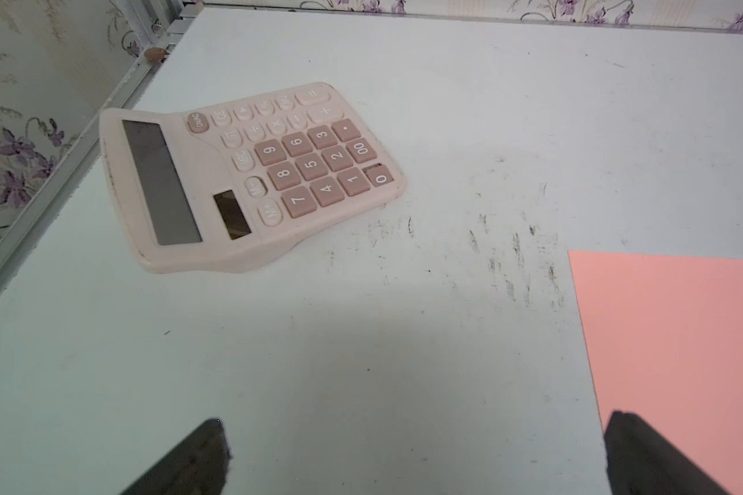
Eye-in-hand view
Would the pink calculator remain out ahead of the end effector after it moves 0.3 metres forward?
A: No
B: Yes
A
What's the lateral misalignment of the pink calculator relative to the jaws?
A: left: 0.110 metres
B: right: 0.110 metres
A
